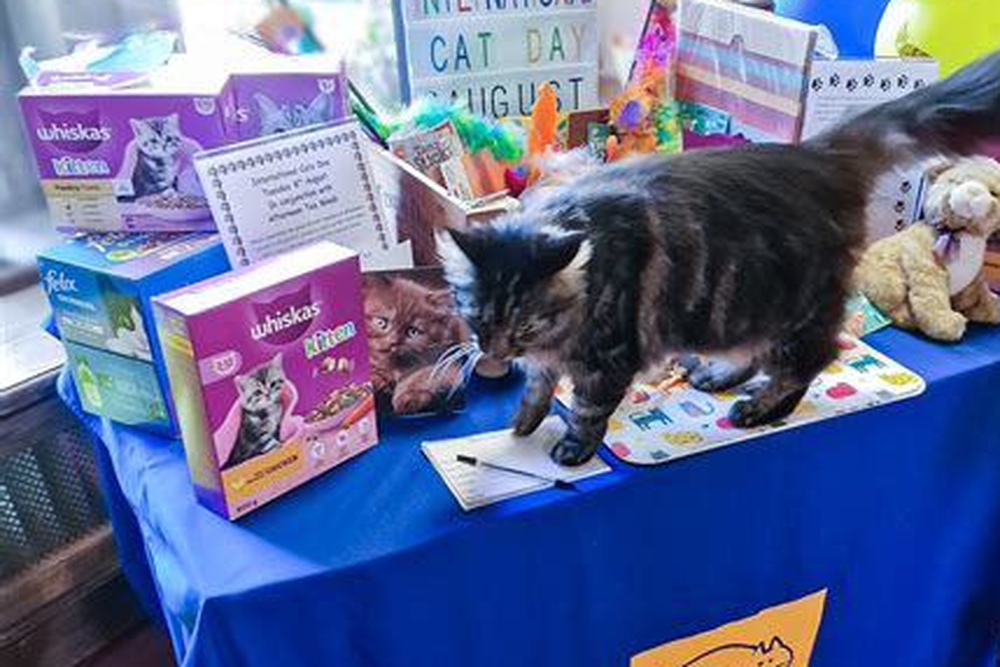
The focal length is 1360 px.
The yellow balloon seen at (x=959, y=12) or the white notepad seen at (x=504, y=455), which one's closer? That would be the white notepad.
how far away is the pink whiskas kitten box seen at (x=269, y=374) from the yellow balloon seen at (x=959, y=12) Somewhere around 1.13 metres.
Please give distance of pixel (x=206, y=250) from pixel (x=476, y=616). Roughly 0.52 metres.
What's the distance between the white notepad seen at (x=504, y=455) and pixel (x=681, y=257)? About 0.29 metres apart.
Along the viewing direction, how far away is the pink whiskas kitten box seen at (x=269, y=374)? Roughly 1.39 metres.
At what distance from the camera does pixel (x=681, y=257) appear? Somewhere near 1.47 metres.
